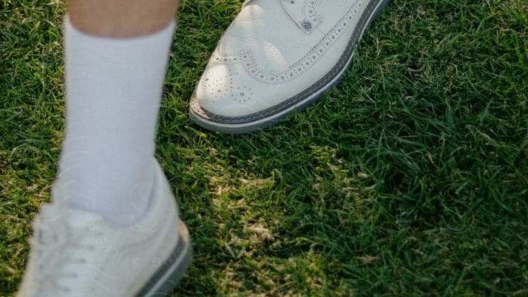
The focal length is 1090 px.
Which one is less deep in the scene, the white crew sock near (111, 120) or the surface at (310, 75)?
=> The nearer one is the white crew sock near (111, 120).
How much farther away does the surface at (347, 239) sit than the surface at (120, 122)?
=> The gap is 15.6 centimeters.
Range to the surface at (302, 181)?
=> Close to 96.9 centimeters.
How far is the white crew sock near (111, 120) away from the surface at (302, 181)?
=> About 24.6 centimeters.
